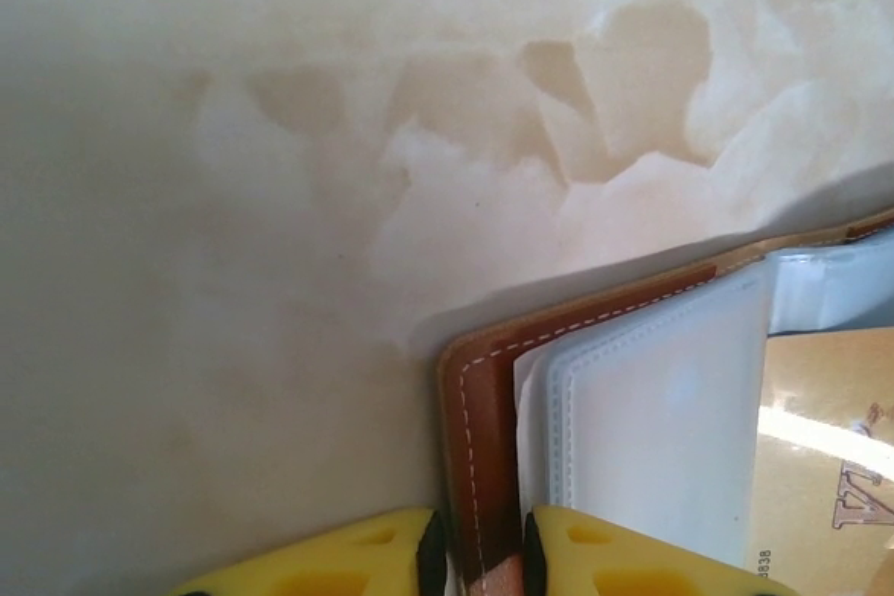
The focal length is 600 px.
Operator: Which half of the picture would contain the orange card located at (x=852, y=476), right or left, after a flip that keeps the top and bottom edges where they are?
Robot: left
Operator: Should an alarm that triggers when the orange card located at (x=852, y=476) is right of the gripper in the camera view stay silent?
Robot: no
